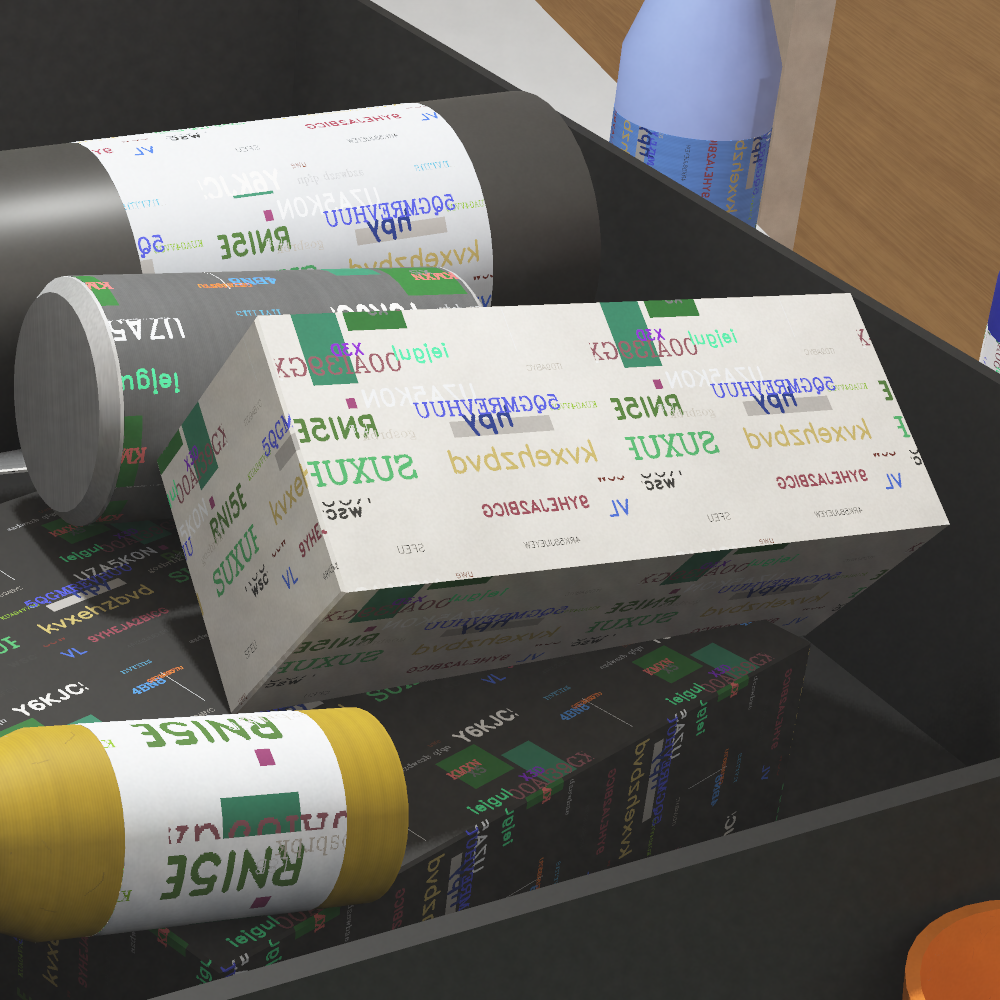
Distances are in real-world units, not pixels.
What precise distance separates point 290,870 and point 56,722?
0.354 feet

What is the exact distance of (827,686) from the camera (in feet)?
2.383

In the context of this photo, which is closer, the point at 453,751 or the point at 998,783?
the point at 998,783

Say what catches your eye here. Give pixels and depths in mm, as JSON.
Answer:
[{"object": "box", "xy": [534, 485], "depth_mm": 550}]

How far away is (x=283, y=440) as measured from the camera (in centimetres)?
52.8

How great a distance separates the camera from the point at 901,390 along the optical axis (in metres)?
0.692

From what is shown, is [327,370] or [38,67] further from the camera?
[38,67]

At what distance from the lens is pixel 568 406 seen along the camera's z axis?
0.567 m

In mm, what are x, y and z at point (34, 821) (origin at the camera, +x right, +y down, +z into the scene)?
(-88, 61, 438)

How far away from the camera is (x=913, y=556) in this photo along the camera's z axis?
2.295 ft

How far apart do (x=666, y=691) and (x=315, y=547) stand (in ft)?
0.392

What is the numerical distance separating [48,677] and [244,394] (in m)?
0.090

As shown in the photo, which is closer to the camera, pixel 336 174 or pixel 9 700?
pixel 9 700

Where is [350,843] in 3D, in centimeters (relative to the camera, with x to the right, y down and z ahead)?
(-3.1, 7.1, 47.5)

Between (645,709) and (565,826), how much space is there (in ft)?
0.133

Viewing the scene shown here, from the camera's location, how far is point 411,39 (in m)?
0.910

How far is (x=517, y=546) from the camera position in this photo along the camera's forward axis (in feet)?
1.768

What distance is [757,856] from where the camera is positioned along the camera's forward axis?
443 mm
